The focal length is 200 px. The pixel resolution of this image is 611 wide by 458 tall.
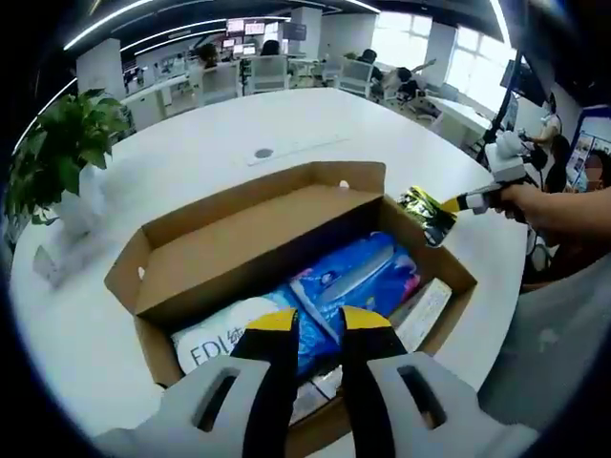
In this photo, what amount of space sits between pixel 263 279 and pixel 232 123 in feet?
1.83

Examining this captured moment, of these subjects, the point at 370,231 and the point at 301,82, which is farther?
the point at 301,82

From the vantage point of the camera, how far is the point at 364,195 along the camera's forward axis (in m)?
0.24

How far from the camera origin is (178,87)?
3319 mm

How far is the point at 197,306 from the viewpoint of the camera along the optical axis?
14.6cm

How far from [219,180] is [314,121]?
0.37m

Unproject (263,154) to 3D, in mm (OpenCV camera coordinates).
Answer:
(-112, -152, 428)

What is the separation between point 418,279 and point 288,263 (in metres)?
0.15

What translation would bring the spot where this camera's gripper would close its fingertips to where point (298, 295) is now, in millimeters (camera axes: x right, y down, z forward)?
(-12, 19, 57)

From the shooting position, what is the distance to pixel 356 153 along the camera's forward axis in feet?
1.52

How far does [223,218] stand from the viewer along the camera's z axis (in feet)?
0.92

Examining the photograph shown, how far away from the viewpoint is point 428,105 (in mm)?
3356

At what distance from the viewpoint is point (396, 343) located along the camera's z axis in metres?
0.07

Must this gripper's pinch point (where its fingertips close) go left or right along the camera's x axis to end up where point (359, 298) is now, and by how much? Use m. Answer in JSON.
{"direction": "right", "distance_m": 0.044}

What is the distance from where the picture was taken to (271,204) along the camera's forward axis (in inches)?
11.39

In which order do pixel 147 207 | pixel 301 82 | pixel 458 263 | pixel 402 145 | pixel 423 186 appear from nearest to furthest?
pixel 458 263, pixel 147 207, pixel 423 186, pixel 402 145, pixel 301 82

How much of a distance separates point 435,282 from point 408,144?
1.641 feet

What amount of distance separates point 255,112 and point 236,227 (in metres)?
0.56

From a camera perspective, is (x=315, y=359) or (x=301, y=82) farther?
(x=301, y=82)

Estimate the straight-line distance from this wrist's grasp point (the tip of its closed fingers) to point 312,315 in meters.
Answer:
0.05

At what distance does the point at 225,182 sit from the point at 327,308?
0.987ft

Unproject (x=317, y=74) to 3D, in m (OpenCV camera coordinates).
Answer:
(0.065, -2.824, 3.155)

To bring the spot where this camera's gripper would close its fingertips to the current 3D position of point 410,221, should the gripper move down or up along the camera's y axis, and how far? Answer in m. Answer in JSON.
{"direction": "up", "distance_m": 0.050}

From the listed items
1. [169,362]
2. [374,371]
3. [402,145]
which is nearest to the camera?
[374,371]

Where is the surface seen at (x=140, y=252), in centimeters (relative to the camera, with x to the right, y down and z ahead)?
(-21.6, 3.8, 18.2)

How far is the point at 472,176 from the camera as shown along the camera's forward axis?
0.48 m

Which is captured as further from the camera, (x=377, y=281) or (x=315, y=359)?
(x=377, y=281)
